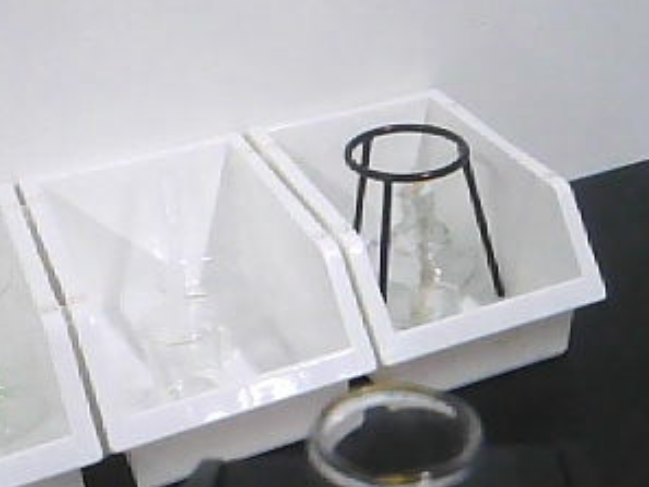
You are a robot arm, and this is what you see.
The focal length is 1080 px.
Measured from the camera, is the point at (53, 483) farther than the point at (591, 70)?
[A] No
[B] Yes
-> A
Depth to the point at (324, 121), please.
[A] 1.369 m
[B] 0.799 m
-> B
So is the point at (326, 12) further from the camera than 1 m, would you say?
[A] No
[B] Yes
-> A
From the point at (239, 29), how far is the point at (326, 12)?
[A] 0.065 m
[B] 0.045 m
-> A
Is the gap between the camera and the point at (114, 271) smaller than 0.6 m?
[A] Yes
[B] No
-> B
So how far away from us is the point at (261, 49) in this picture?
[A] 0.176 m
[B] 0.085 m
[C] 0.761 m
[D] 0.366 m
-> C
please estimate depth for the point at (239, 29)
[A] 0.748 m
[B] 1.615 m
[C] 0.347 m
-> A
